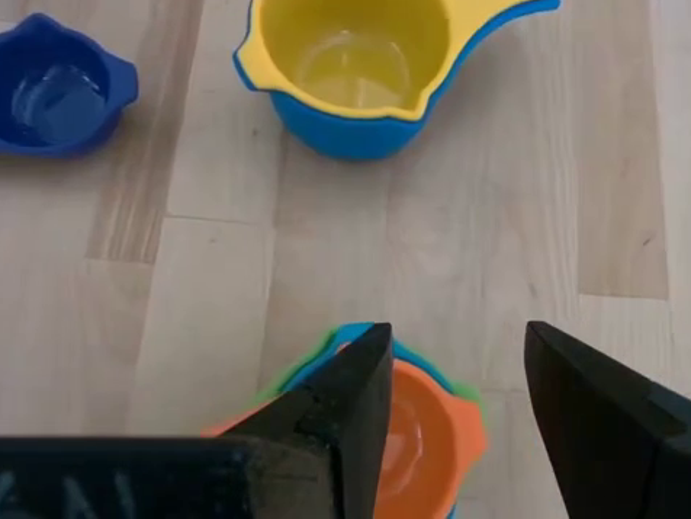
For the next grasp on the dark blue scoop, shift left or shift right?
Left.
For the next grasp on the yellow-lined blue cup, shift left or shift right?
Left.
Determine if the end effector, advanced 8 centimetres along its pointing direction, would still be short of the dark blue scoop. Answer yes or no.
Yes.
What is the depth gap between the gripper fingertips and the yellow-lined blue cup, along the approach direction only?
Roughly 14.1 centimetres.
